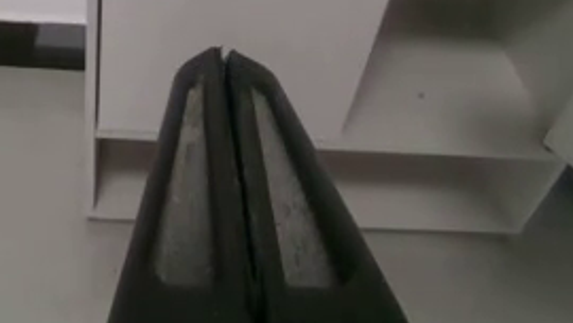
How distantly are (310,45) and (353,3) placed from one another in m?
0.05

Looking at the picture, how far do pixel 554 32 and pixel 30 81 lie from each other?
622 millimetres

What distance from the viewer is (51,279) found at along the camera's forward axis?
704 millimetres

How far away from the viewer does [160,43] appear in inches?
23.57

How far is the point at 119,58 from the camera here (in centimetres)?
60.1

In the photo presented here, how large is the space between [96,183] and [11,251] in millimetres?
115

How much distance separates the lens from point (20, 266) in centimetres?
70.4

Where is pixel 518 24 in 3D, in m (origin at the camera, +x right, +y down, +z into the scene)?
(0.262, -0.160, 0.849)

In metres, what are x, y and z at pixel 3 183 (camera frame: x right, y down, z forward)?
(-0.328, 0.027, 0.765)

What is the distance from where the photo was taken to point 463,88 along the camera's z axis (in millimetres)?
823

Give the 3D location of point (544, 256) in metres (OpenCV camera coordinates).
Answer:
(0.294, 0.108, 0.889)

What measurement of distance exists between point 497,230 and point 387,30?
10.60 inches

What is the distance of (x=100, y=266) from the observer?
0.73 meters

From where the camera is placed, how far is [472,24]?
90.1cm

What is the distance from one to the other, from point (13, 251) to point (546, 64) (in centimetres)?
60.7

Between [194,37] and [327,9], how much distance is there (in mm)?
118

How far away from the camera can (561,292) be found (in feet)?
2.82

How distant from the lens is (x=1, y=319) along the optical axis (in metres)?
0.66
